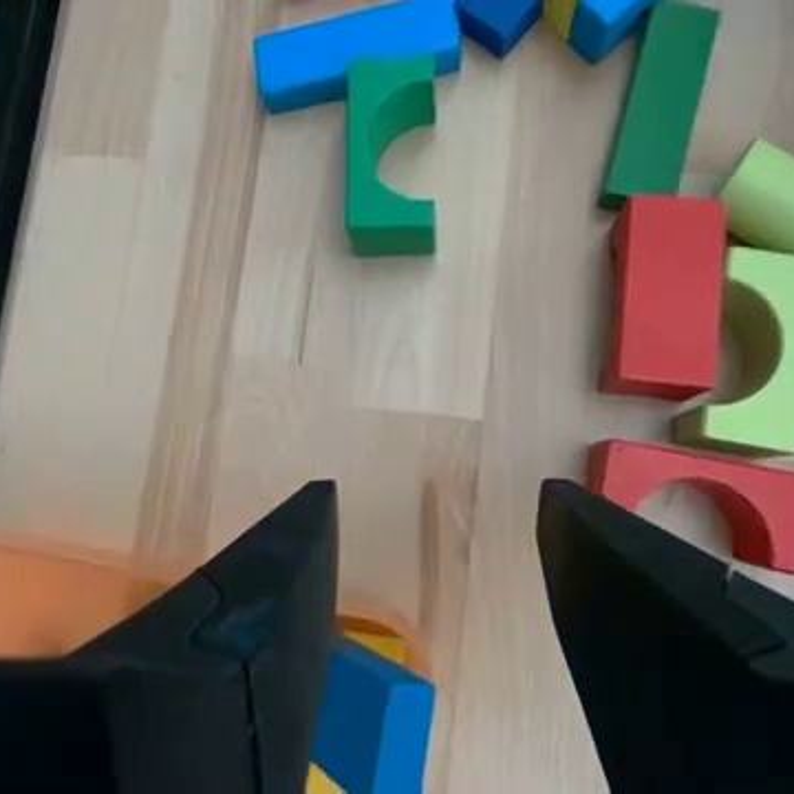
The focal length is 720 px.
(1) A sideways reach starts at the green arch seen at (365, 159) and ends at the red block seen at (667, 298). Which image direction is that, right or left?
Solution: right
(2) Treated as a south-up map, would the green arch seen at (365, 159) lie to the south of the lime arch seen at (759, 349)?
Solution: yes
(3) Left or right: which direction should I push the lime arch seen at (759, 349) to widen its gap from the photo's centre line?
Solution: right
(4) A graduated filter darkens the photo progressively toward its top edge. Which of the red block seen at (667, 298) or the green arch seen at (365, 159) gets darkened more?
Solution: the green arch
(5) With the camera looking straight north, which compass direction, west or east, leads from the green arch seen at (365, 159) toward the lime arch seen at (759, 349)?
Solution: east
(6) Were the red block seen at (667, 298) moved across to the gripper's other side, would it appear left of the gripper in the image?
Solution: yes
